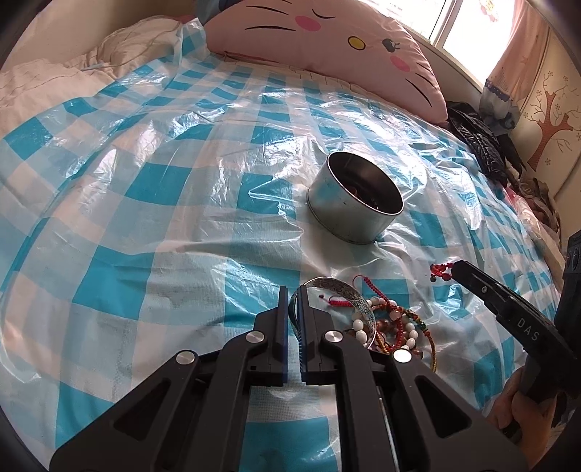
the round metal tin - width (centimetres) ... 8.8
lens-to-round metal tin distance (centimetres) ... 18.9
